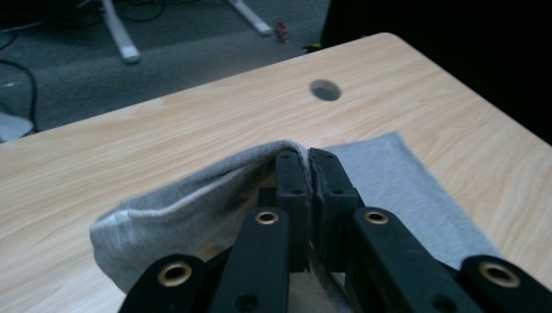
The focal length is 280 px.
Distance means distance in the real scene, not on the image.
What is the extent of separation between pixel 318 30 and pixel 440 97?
58.27 inches

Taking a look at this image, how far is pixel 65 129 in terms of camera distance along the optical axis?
321 mm

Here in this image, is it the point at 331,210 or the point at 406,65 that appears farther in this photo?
the point at 406,65

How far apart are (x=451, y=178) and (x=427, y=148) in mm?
50

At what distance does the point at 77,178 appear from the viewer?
28.8cm

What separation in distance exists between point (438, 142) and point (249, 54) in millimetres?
1294

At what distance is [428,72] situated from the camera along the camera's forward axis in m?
0.502

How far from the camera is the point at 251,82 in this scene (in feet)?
1.362

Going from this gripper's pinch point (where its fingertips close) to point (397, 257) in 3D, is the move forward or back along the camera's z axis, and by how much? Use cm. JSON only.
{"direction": "back", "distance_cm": 5.5}

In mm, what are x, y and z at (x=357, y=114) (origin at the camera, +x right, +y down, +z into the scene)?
(117, -62, 409)

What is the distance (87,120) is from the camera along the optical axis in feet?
1.092

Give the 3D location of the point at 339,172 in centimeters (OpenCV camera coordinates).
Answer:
(2.1, 0.5, 9.2)

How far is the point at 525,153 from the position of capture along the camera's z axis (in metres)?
0.412

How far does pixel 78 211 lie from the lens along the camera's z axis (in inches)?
10.57

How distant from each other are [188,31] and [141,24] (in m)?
0.256

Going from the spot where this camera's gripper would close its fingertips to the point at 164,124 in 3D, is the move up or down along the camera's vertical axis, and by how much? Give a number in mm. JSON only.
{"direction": "up", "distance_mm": 47}

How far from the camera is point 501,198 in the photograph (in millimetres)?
354

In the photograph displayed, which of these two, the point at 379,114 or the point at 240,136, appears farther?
the point at 379,114

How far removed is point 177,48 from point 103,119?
126.9 cm

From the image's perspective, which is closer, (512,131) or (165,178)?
(165,178)

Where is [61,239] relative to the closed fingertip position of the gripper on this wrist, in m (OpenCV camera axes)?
(-0.202, 0.067, 0.138)

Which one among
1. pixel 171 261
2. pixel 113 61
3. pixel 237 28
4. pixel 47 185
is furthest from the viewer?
pixel 237 28

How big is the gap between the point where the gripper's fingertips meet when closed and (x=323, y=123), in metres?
0.284

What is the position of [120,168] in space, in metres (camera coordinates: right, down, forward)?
(-0.167, 0.013, 0.302)

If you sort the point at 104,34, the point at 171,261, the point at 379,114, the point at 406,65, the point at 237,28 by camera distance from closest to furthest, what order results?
1. the point at 171,261
2. the point at 379,114
3. the point at 406,65
4. the point at 104,34
5. the point at 237,28

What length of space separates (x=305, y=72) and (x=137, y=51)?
46.90 inches

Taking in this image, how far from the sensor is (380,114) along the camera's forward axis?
41.7 cm
